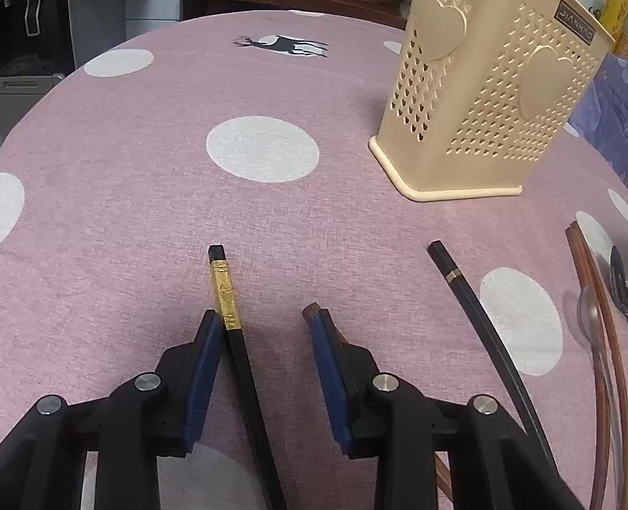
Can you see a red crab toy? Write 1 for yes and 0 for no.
0

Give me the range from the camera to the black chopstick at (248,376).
I'd estimate 0.117 m.

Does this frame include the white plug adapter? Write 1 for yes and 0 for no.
0

